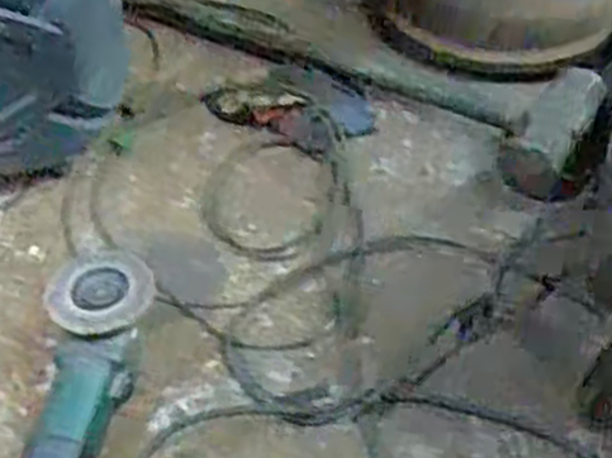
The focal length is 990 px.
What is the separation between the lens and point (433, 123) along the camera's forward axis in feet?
3.941

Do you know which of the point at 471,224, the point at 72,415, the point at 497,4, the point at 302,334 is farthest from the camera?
the point at 497,4

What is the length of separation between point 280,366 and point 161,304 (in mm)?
142

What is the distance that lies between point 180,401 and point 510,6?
0.681 m

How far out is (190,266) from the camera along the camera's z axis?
1.060m

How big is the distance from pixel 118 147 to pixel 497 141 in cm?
45.2

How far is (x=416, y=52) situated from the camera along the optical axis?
1289 millimetres

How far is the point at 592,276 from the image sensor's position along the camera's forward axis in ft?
3.332

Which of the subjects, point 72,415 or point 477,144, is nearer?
point 72,415

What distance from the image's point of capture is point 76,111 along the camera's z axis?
43.60 inches

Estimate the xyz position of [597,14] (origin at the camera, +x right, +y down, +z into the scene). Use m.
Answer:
(0.383, -0.282, 1.283)

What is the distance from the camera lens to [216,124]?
1221 mm

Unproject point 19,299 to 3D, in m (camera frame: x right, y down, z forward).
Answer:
(-0.292, 0.073, 1.045)

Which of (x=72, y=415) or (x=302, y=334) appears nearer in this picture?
(x=72, y=415)

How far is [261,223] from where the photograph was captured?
3.629 feet

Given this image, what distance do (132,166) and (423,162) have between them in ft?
1.119

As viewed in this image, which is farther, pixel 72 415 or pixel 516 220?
pixel 516 220

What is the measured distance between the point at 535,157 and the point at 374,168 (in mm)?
189

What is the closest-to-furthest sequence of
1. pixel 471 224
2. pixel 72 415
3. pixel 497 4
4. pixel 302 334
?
1. pixel 72 415
2. pixel 302 334
3. pixel 471 224
4. pixel 497 4

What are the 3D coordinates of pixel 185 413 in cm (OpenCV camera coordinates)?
(-11.2, 17.3, 93.8)

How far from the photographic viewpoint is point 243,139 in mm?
1202

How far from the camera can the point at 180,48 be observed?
1.353m

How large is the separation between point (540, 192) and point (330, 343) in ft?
1.073
